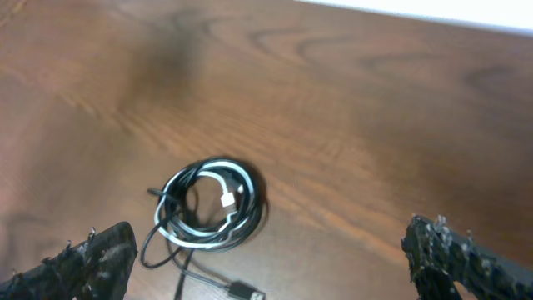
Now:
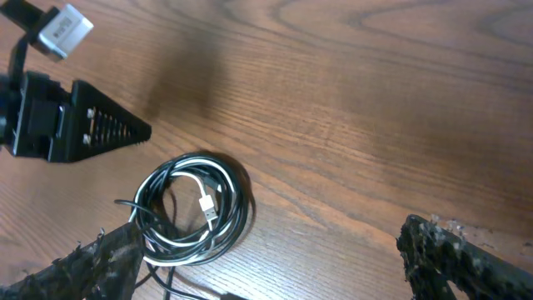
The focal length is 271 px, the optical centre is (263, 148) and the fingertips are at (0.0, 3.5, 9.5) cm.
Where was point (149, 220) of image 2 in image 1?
[174, 210]
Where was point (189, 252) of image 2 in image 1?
[208, 240]
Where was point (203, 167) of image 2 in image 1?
[227, 170]
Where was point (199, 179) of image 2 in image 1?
[222, 179]
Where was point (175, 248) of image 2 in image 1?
[195, 236]
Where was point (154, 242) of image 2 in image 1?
[177, 228]
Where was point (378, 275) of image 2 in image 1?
[371, 275]
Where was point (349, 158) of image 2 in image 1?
[353, 175]
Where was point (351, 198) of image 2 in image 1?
[352, 208]
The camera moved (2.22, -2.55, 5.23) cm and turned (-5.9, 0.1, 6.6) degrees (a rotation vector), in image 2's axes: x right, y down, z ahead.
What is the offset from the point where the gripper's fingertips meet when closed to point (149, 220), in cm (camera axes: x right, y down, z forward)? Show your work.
In image 1: (174, 210)
Lens distortion: small
Without the rotation = (174, 210) rotated by (5.9, -0.1, -6.6) degrees = (181, 191)
Shift in x = 181 - 149 = 32 px
Pixels from centre = 181 - 263 = -82 px
Depth = (focal length · move right - pixels from centre · move ahead) / shift = (271 · 2.22 - (-82) · 5.23) / 32 = (601.62 - (-428.86)) / 32 = 1030.48 / 32 = 32.2 cm
Right of the camera ≈ -13.7 cm
Down from the camera ≈ 8.6 cm
From the fingertips = (right, down, depth) - fingertips = (-13.7, 8.6, 32.2) - (0.0, 3.5, 9.5) = (-13.7, 5.1, 22.7) cm
Is that point where the fingertips would close? no
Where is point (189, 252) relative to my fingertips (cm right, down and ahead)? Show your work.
In image 1: (208, 240)
Lens distortion: small
Without the rotation = (208, 240) rotated by (5.9, -0.1, -6.6) degrees = (218, 215)
Shift in y = 215 - 252 = -37 px
Pixels from centre = 215 - 148 = 67 px
Depth = (focal length · move down - pixels from centre · move ahead) / shift = (271 · (-2.55) - 67 · 5.23) / (-37) = (-691.05 - 350.41) / (-37) = -1041.46 / (-37) = 28.1 cm
Right of the camera ≈ -7.8 cm
Down from the camera ≈ 10.9 cm
From the fingertips = (right, down, depth) - fingertips = (-7.8, 10.9, 28.1) - (0.0, 3.5, 9.5) = (-7.8, 7.4, 18.6) cm
Is that point where the fingertips would close? no
